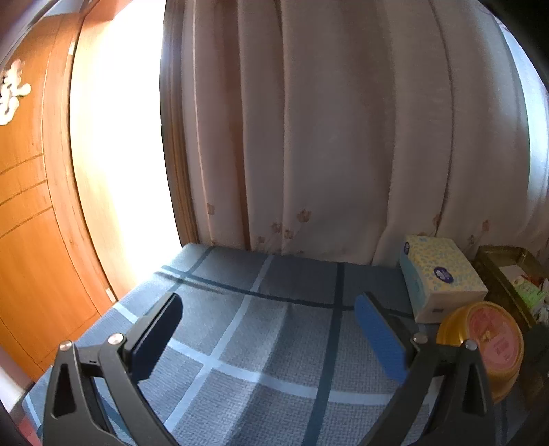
Which one is deeper in the image, the surface at 127,303 or the surface at 175,309?
surface at 127,303
Let me know the depth of the surface at 387,265. In centimetres, please. Number only.
28.2
Which is further into the scene, the surface at 339,117 or the surface at 246,161?
surface at 246,161
Looking at this photo, what's the depth of the surface at 340,99, in centimetres? Number only.
19.1
What's the z-distance of the surface at 244,163 from the camera, in centimetres? Number only.
25.7
